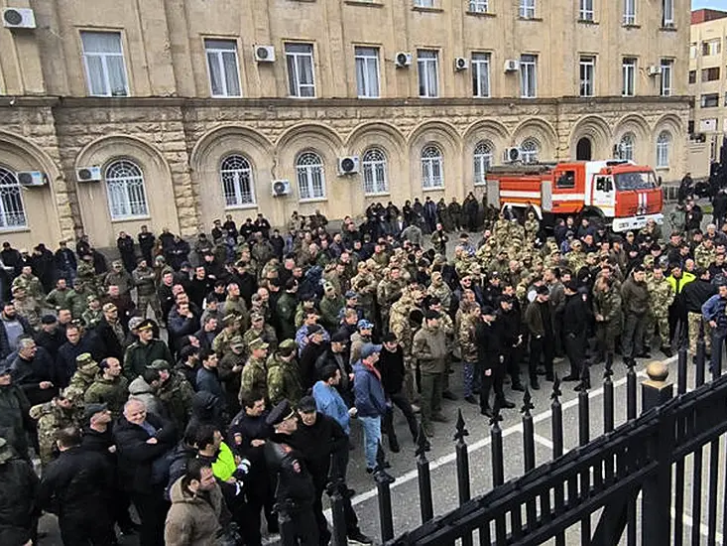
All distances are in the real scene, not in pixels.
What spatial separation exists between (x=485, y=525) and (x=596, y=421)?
629 cm

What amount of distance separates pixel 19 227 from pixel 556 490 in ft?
69.7

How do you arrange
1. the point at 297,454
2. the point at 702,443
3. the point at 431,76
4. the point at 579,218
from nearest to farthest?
the point at 702,443 → the point at 297,454 → the point at 579,218 → the point at 431,76

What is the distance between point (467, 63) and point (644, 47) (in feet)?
36.2

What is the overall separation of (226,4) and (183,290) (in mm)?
15031

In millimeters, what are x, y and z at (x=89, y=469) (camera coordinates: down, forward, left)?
(1619, 4967, 2251)

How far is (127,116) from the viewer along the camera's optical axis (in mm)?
20034

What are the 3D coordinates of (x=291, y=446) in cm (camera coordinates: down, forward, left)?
(149, 504, 62)

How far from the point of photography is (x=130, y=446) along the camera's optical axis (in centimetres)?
513

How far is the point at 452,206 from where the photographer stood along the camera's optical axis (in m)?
24.0

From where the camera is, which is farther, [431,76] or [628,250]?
[431,76]

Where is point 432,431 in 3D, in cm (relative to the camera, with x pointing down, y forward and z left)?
(211, 769, -93)

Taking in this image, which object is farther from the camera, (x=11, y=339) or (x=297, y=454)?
(x=11, y=339)

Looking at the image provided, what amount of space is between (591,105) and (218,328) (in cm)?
2546

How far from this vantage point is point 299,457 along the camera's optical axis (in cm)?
485

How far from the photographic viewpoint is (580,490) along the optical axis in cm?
196

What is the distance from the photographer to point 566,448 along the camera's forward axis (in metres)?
6.92

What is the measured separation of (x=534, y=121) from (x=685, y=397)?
27.3 m

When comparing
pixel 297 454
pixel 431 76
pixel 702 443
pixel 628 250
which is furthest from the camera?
pixel 431 76

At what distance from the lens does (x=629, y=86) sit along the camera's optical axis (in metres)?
29.4

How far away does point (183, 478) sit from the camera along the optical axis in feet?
13.7

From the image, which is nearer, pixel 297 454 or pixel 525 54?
pixel 297 454

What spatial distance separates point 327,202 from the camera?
2394 cm
